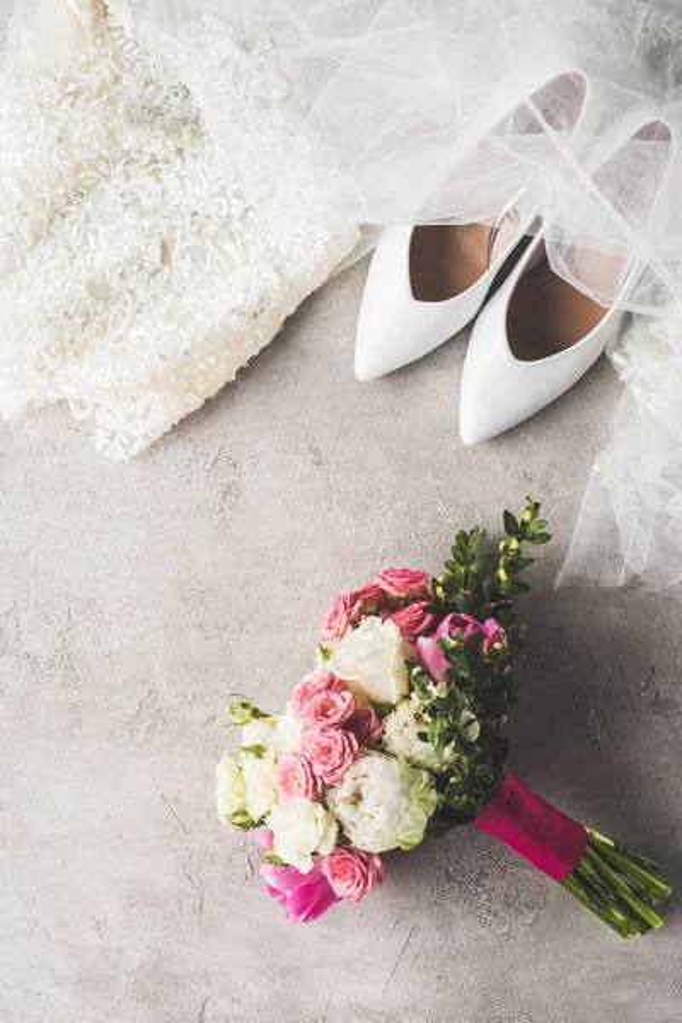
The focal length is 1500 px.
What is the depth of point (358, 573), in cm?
110.7
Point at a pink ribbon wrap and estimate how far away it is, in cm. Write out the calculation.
Position in the image: (534, 829)
Endpoints: (491, 798), (578, 861)
Apparent size = sqrt((578 - 491)^2 + (861 - 798)^2) = 107 px
Real size ≈ 7.1 cm
Distance from the camera = focal length * real size / apparent size = 1500 * 7.1 / 107 = 99.5 cm
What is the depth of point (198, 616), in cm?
111.7
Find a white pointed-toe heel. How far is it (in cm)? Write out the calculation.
Position in the image: (543, 329)
Endpoints: (464, 442), (669, 128)
Apparent size = sqrt((669 - 464)^2 + (442 - 128)^2) = 375 px
Real size ≈ 26.6 cm
Distance from the camera = focal length * real size / apparent size = 1500 * 26.6 / 375 = 106.4 cm
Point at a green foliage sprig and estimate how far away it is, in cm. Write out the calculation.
Position in the image: (474, 669)
Endpoints: (444, 832), (505, 512)
Apparent size = sqrt((505 - 444)^2 + (832 - 512)^2) = 326 px
Real size ≈ 21.1 cm
Distance from the camera = focal length * real size / apparent size = 1500 * 21.1 / 326 = 97.1 cm
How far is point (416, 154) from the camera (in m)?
1.007
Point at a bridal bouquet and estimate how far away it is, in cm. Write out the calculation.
Position in the image: (415, 744)
Endpoints: (241, 699), (670, 887)
Apparent size = sqrt((670 - 241)^2 + (887 - 699)^2) = 468 px
Real size ≈ 30.0 cm
Distance from the camera = focal length * real size / apparent size = 1500 * 30.0 / 468 = 96.2 cm
